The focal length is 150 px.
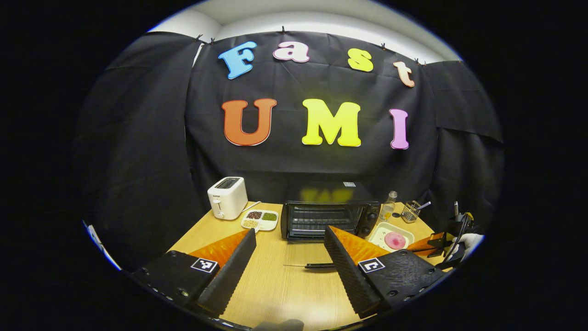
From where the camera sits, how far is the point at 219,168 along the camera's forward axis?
2.420ft

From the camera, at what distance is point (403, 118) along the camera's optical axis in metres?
0.67

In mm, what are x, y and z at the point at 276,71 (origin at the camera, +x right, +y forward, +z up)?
(-93, 662, 628)

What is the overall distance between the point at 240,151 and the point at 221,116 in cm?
24.8

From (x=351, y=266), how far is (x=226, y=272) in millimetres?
82

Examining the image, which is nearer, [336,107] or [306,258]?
[306,258]

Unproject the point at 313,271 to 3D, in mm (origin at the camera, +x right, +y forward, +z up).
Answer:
(59, 324, -336)

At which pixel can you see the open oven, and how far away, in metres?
[328, 220], 0.523 metres

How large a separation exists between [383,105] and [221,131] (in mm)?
954

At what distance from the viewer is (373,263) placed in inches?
2.50

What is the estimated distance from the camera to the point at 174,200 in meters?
0.59

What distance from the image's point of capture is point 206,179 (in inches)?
29.94

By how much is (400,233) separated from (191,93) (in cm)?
126.9

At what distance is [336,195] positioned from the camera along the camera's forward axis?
46.1cm

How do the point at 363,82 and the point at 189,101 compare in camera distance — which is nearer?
the point at 189,101

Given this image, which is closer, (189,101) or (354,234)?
(354,234)

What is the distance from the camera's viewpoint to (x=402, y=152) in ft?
2.36

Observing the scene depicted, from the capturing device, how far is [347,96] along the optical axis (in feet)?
2.29
